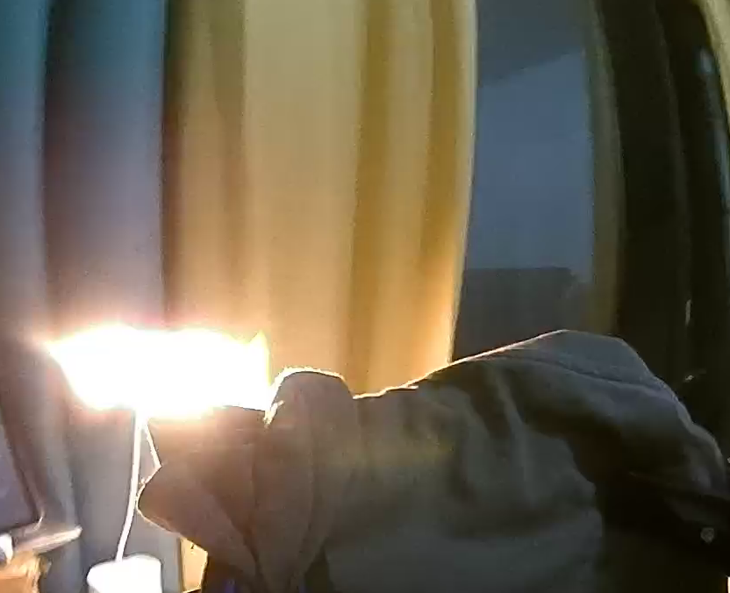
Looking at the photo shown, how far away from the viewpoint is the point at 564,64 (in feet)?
3.639

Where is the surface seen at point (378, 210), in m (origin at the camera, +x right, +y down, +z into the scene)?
(0.018, -0.103, 0.646)

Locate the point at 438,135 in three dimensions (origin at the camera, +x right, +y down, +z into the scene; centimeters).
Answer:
(9.2, -19.5, 62.7)

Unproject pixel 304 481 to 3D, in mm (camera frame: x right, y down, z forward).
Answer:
(-12, 36, 102)

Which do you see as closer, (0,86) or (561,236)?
(0,86)

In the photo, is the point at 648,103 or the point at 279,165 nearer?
the point at 279,165

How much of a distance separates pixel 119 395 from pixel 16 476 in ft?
0.447

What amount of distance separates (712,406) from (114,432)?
1200 millimetres

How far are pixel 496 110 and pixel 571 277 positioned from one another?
39.0 cm

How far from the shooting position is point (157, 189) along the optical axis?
510 mm

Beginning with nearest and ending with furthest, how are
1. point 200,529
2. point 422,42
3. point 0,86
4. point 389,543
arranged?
point 200,529
point 389,543
point 0,86
point 422,42

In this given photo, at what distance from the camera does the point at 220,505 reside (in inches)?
3.69

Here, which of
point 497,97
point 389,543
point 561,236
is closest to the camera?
point 389,543

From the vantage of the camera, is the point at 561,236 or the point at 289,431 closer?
the point at 289,431

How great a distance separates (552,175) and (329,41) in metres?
0.668

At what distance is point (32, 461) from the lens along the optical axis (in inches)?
17.73

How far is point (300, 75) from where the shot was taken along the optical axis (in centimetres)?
55.5

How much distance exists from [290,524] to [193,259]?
0.469 m

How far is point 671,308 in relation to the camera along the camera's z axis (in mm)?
1169

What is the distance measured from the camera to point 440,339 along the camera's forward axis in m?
0.635

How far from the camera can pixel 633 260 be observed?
125.5 cm

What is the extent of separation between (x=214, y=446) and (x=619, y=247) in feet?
4.519

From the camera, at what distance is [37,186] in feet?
1.492
